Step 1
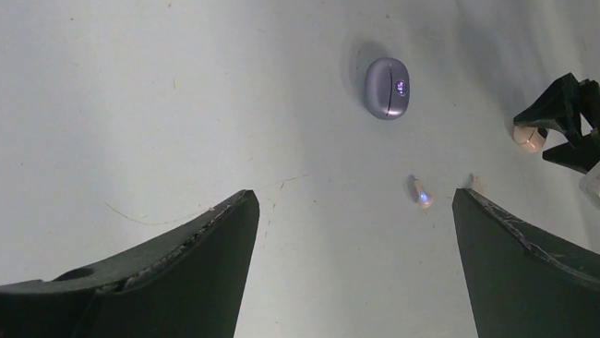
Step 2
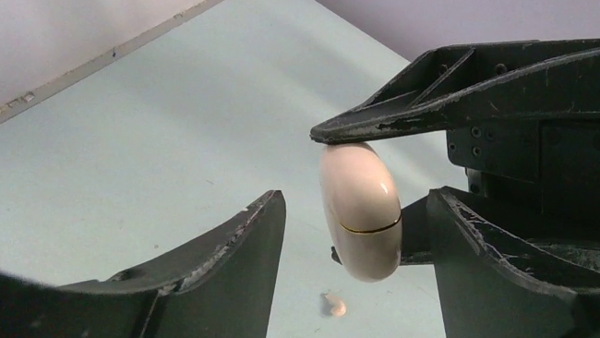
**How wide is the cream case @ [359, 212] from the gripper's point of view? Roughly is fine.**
1 inch

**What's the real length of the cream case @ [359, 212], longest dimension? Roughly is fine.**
2 inches

